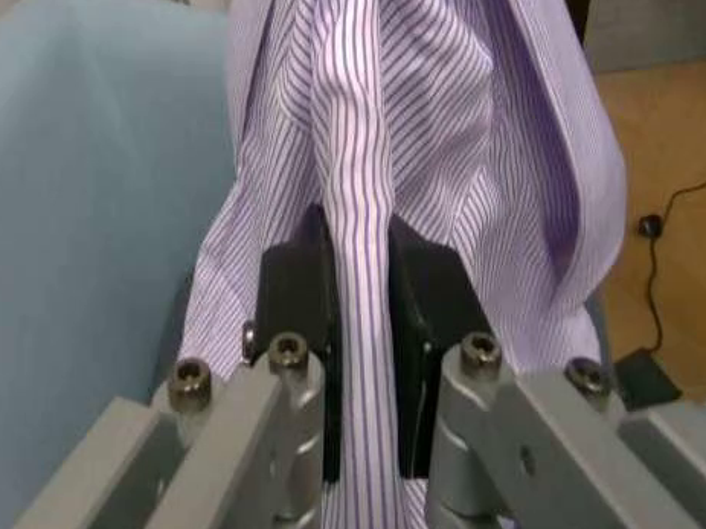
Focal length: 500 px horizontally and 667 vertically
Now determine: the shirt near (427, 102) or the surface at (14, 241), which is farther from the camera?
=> The surface at (14, 241)
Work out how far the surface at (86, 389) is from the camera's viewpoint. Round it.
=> 60 centimeters
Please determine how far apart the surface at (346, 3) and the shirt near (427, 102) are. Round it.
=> 4 centimeters
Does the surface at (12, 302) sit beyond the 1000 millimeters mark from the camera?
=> No
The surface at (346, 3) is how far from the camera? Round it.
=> 14 centimeters
